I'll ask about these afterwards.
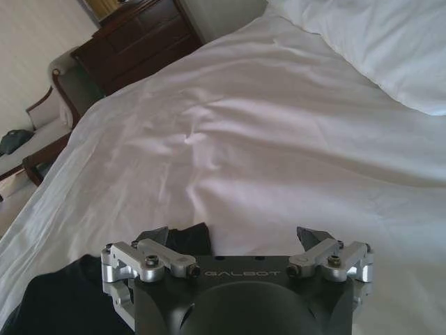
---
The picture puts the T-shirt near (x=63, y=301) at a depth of 0.4 m.
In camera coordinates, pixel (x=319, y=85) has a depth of 0.5 m.
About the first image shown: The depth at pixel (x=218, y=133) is 0.6 m.
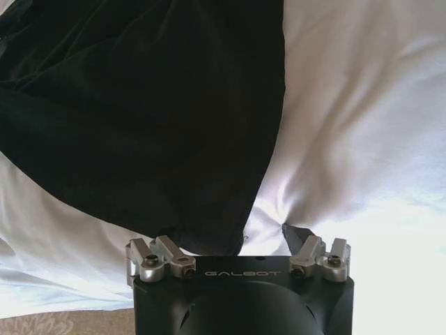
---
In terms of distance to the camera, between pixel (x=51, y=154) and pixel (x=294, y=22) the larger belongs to pixel (x=51, y=154).
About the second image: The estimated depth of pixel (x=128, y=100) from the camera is 0.3 m.
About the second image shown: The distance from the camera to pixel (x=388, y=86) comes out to 0.2 m.
